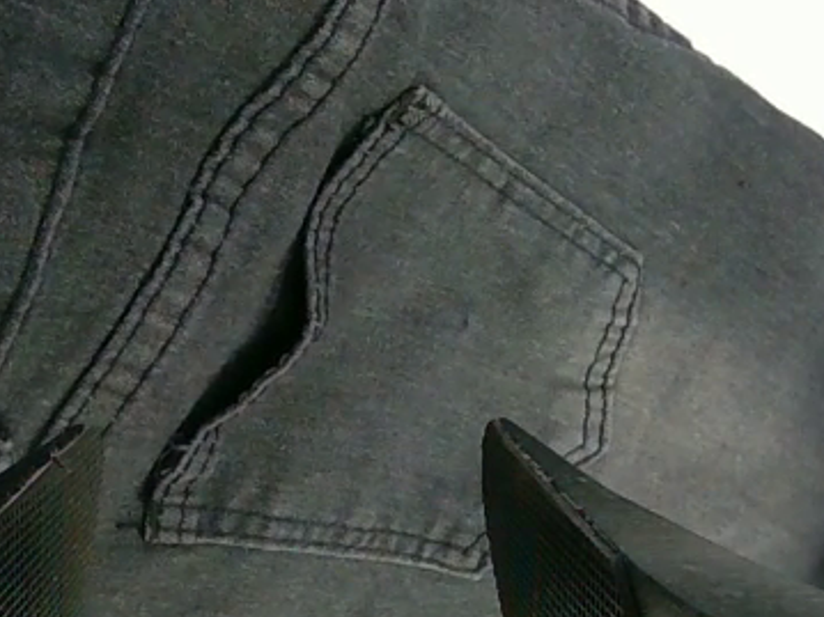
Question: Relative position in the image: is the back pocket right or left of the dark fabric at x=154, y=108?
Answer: Right.

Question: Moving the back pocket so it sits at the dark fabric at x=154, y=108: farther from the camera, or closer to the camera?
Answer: Closer.

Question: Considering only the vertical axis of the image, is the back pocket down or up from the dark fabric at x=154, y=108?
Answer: Down.

